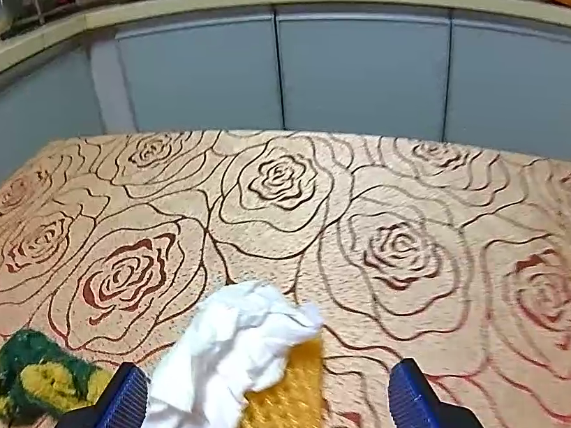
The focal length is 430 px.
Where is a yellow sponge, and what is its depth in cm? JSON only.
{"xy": [280, 422], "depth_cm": 15.5}
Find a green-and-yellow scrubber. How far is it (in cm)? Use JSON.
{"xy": [33, 378], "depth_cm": 16.2}
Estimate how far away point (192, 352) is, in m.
0.146
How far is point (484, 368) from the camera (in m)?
0.182
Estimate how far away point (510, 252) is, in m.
0.241
